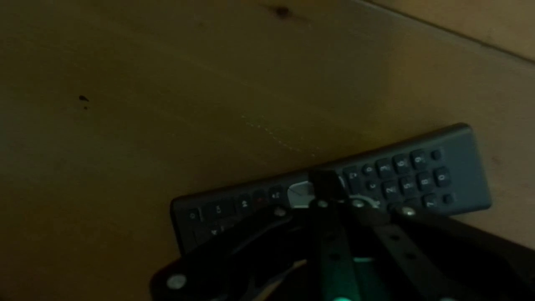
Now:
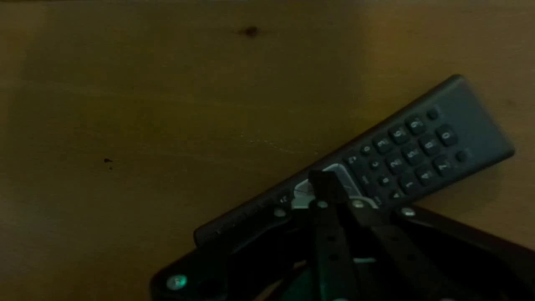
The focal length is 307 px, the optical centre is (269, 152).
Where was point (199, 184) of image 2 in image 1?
[185, 153]
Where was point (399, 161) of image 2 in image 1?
[394, 189]
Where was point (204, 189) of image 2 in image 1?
[189, 159]
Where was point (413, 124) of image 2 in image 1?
[416, 159]
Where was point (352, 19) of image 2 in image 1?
[386, 36]
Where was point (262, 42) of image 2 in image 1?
[290, 27]
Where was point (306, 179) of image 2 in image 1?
[304, 181]
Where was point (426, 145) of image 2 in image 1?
[422, 181]
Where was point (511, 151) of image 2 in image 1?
[489, 204]
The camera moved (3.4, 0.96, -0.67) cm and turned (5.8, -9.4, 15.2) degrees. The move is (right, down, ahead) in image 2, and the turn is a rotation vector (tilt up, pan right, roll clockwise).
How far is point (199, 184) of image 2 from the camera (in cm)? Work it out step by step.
Match in image 1: (185, 153)
Lens distortion: small
With the camera's turn undone = (185, 153) rotated by (-5.8, 9.4, -15.2) degrees = (243, 198)
Disparity in x = 243 - 199 = 44 px
Pixels from centre = 243 - 269 = -26 px
Depth = (focal length * move right - pixels from centre * move ahead) / disparity = (307 * 3.4 - (-26) * (-0.67)) / 44 = (1043.8 - 17.42) / 44 = 1026.38 / 44 = 23.3 cm
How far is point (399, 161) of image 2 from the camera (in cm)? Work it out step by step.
Match in image 1: (394, 189)
Lens distortion: small
With the camera's turn undone = (394, 189) rotated by (-5.8, 9.4, -15.2) degrees = (470, 180)
Disparity in x = 470 - 399 = 71 px
Pixels from centre = 470 - 269 = 201 px
Depth = (focal length * move right - pixels from centre * move ahead) / disparity = (307 * 3.4 - 201 * (-0.67)) / 71 = (1043.8 - (-134.67)) / 71 = 1178.47 / 71 = 16.6 cm
